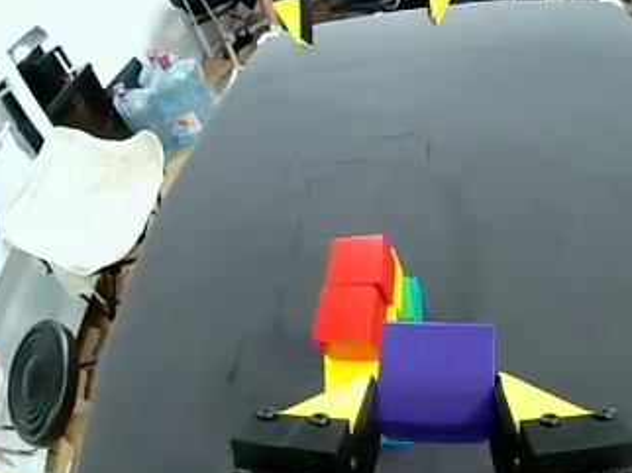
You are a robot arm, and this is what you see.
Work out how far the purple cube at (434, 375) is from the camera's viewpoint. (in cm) 9.9 centimeters.
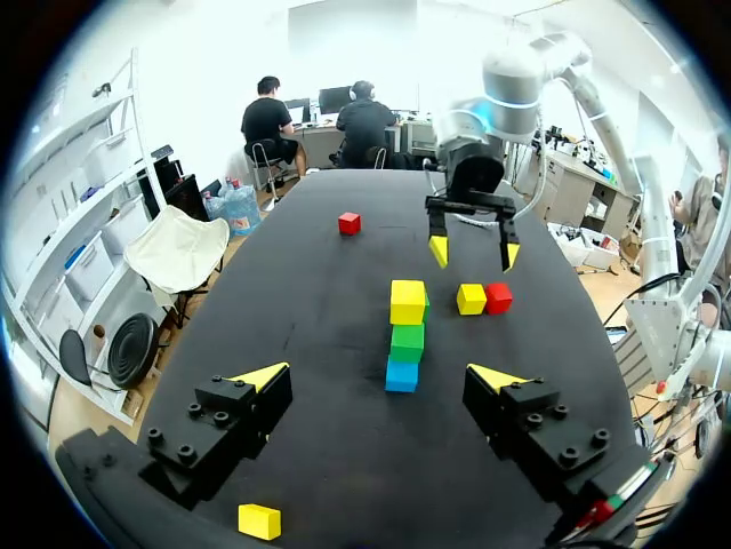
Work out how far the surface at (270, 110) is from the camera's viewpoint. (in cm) 160.4 centimeters.
